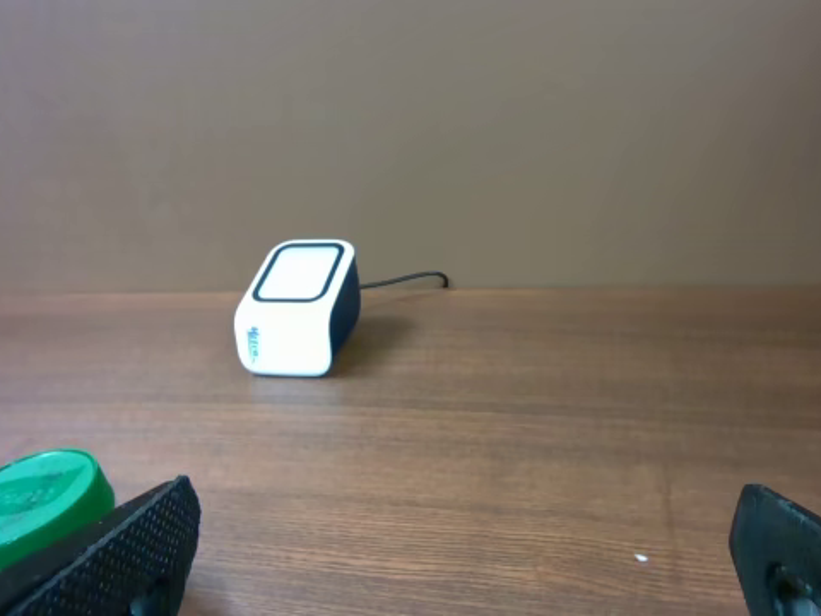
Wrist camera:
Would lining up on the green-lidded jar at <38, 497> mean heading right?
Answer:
no
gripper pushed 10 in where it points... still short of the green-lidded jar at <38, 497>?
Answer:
no
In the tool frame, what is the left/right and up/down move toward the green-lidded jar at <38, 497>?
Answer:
7.7 in left; 4.5 in down
